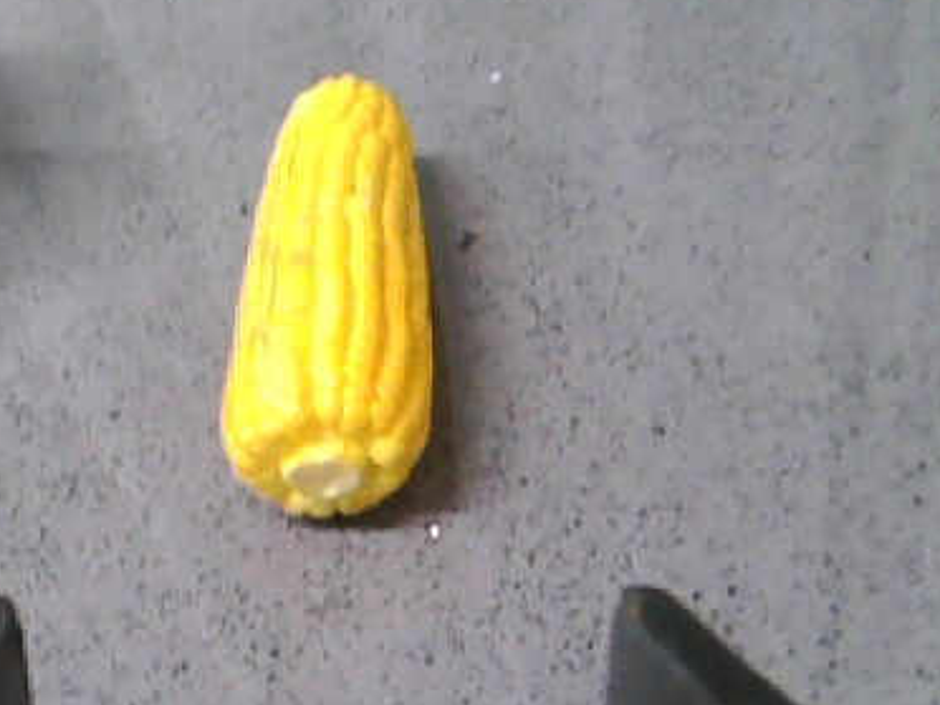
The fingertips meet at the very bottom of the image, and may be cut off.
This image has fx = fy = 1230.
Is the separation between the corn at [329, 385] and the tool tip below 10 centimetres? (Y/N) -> N.
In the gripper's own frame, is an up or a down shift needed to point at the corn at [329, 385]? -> Down.
